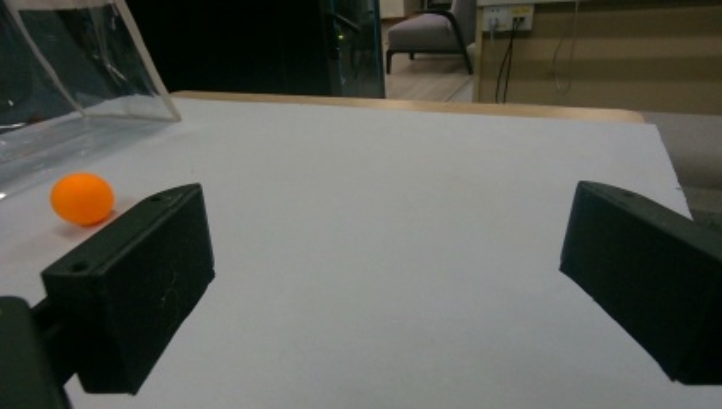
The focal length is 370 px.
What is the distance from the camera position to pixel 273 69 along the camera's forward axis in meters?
1.469

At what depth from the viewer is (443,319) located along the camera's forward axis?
6.94 inches

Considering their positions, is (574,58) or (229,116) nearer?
(229,116)

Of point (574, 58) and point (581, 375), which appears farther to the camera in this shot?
point (574, 58)

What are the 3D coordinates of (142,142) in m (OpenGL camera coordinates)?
(-0.268, 0.076, -0.452)

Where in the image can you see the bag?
(68,77)

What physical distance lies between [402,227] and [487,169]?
10.0 cm

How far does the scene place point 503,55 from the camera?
143.4cm

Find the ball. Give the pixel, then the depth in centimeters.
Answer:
(82, 200), 27.4 centimeters

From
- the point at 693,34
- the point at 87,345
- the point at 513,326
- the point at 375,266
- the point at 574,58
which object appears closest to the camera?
the point at 87,345

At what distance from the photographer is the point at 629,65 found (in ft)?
3.981

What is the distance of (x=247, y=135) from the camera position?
432 mm

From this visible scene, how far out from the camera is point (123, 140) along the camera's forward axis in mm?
464

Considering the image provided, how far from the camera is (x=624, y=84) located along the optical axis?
1244 mm

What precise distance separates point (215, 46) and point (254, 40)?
6.27 inches

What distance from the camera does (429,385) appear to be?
15.0 centimetres

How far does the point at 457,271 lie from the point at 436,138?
188mm

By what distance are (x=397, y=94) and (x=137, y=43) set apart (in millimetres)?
2505

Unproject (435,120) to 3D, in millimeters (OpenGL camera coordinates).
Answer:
(81, 91, -402)
